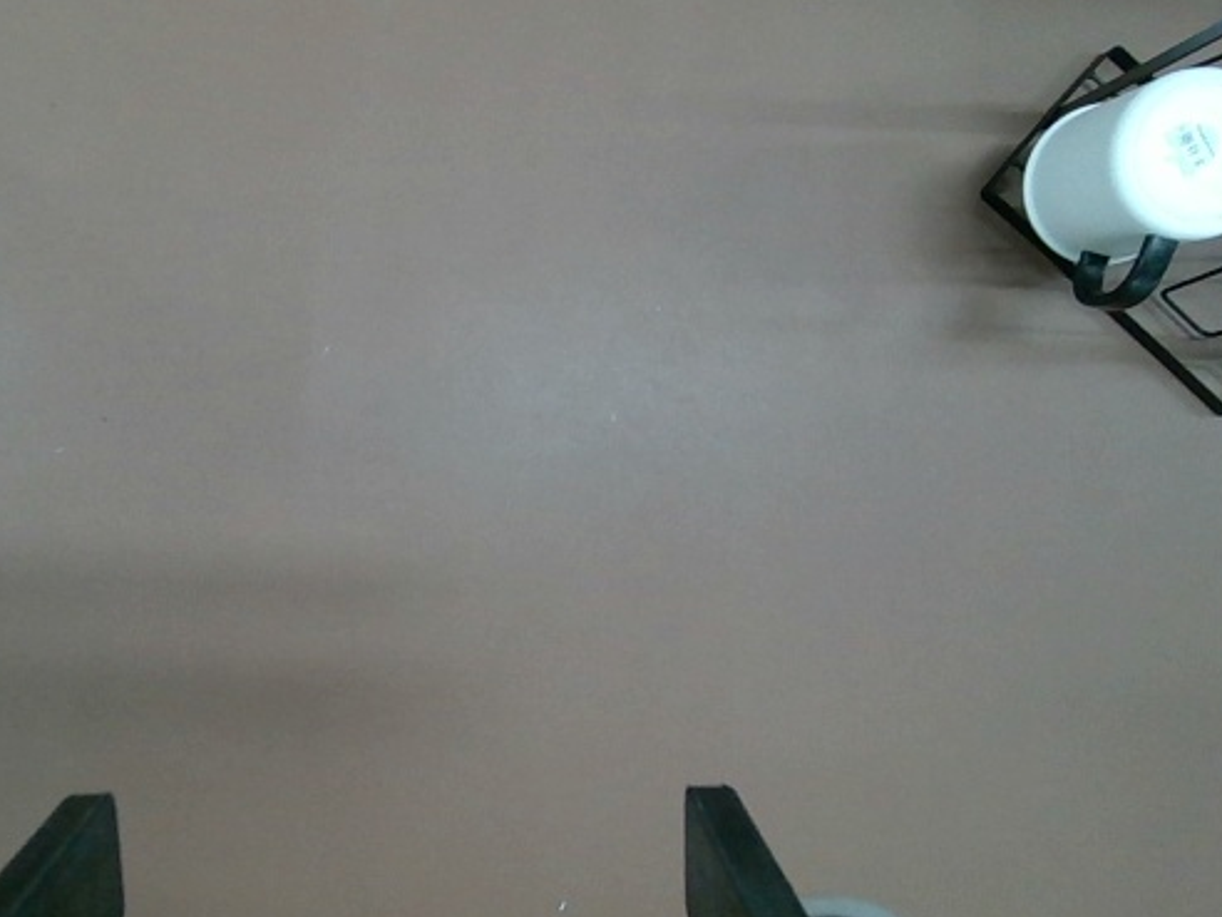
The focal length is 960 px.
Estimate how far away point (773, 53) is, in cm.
62.6
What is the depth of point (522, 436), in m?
0.626
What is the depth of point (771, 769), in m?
0.630
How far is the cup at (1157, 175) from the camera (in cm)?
50.4
